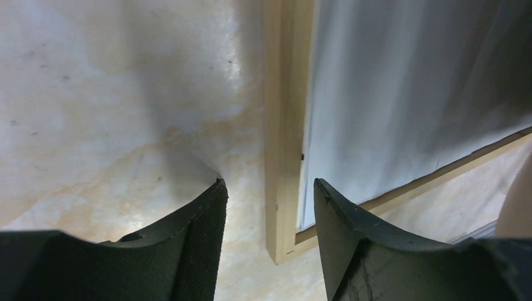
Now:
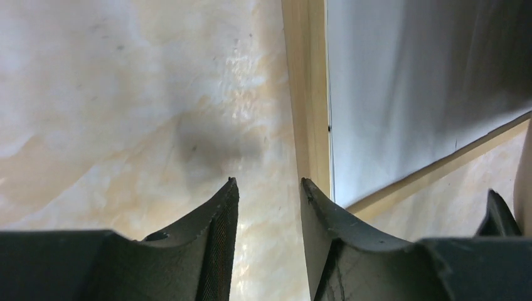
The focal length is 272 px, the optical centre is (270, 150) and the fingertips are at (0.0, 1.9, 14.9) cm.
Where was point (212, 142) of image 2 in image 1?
[180, 172]
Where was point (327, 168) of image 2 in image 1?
[296, 194]
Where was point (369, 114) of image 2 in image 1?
[353, 137]
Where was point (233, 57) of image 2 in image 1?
[208, 85]
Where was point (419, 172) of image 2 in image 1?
[397, 189]
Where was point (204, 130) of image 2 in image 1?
[171, 161]
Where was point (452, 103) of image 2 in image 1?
[446, 122]
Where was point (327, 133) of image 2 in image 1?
[299, 161]
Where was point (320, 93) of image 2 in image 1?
[296, 120]
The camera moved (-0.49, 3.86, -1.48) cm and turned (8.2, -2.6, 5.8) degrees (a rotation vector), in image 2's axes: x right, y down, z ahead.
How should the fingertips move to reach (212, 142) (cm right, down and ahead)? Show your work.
Match in image 1: (180, 172)
Lens distortion: small
With the camera's turn undone = (180, 172) rotated by (-8.2, 2.6, -5.8) degrees = (196, 220)
Shift in y = 220 - 142 = 78 px
Pixels from centre = 220 - 150 = 70 px
Depth = (focal length * move down - pixels from centre * move ahead) / shift = (272 * 3.86 - 70 * (-1.48)) / 78 = (1049.92 - (-103.6)) / 78 = 1153.52 / 78 = 14.8 cm
Right of the camera = (x - centre x) * depth / focal length = (212 - 270) * 14.8 / 272 = -3.2 cm
Down from the camera = (y - centre y) * depth / focal length = (142 - 150) * 14.8 / 272 = -0.4 cm
Offset = (right, down, depth) - fingertips = (-3.2, -0.4, 14.8) - (0.0, 1.9, 14.9) = (-3.2, -2.3, -0.1) cm
Between the fingers? no
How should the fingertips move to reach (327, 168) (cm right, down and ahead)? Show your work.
Match in image 1: (296, 194)
Lens distortion: small
With the camera's turn undone = (296, 194) rotated by (-8.2, 2.6, -5.8) degrees = (316, 232)
Shift in y = 232 - 168 = 64 px
Pixels from centre = 232 - 150 = 82 px
Depth = (focal length * move down - pixels from centre * move ahead) / shift = (272 * 3.86 - 82 * (-1.48)) / 64 = (1049.92 - (-121.36)) / 64 = 1171.28 / 64 = 18.3 cm
Right of the camera = (x - centre x) * depth / focal length = (327 - 270) * 18.3 / 272 = 3.8 cm
Down from the camera = (y - centre y) * depth / focal length = (168 - 150) * 18.3 / 272 = 1.2 cm
Offset = (right, down, depth) - fingertips = (3.8, 1.2, 18.3) - (0.0, 1.9, 14.9) = (3.8, -0.7, 3.4) cm
Between the fingers? no
